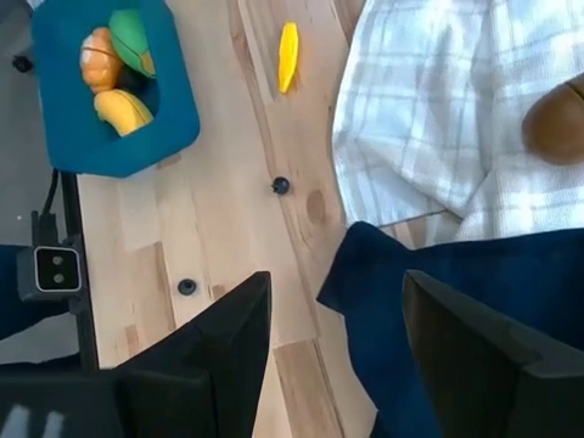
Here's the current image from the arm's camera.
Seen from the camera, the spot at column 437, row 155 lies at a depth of 289 millimeters.
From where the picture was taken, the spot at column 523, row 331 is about 68 millimeters away.
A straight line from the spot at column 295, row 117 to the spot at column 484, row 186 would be 169 millimeters long.
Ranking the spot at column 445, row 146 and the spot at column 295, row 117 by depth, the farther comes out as the spot at column 295, row 117.
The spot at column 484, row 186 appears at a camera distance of 264 millimeters.
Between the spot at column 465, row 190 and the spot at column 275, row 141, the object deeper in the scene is the spot at column 275, row 141.
